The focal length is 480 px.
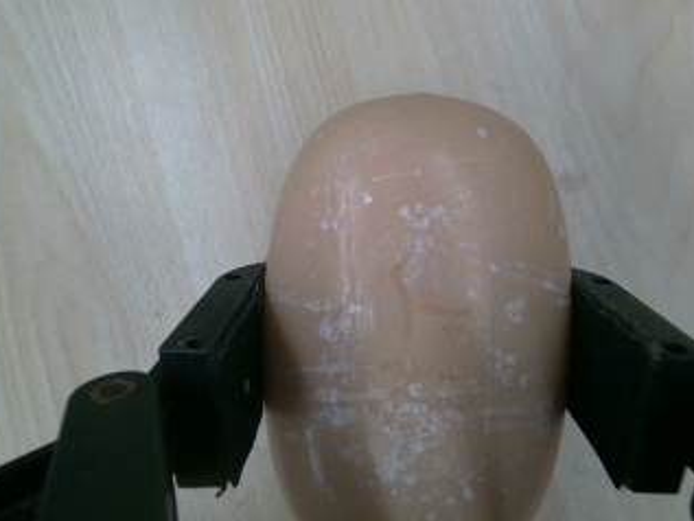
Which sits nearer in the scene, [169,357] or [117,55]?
[169,357]

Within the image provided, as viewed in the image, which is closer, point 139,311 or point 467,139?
point 467,139

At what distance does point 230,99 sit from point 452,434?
0.107m

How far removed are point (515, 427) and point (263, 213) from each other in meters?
0.087

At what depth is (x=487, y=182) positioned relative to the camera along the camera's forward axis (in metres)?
0.075

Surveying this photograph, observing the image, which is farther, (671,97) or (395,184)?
(671,97)

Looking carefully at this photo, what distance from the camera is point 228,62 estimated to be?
0.134m

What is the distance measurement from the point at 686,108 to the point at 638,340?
97 millimetres

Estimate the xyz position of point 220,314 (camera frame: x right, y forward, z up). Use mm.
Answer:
(-20, 77, -9)

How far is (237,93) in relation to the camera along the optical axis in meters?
0.134

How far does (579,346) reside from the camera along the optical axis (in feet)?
0.269

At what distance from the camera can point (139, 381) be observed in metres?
0.068

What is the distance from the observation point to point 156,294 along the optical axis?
13.5 cm

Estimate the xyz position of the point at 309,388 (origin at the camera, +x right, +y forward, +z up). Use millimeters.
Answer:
(-6, 76, -20)

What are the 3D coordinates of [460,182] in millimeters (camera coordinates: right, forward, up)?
(18, 74, 12)

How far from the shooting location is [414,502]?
7.0 cm

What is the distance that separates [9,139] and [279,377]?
4.48 inches

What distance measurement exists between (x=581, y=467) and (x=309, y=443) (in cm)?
9.5

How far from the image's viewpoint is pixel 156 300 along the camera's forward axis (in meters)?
0.135

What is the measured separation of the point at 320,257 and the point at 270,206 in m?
0.062

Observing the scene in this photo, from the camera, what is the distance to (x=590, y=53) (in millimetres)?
130
